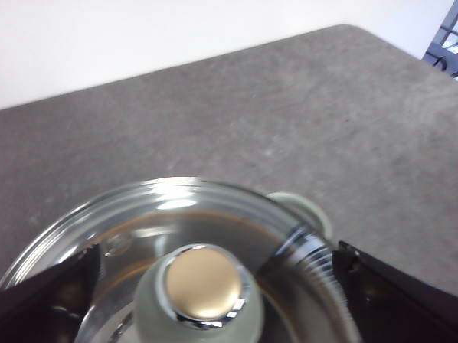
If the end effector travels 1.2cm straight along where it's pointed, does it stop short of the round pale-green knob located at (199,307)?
Yes
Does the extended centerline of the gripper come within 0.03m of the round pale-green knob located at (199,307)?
No
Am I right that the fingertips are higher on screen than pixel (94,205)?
No
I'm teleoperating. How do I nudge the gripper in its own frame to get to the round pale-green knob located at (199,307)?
Left 0.9cm / down 4.5cm / forward 2.4cm
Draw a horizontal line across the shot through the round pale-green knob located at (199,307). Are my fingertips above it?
Yes
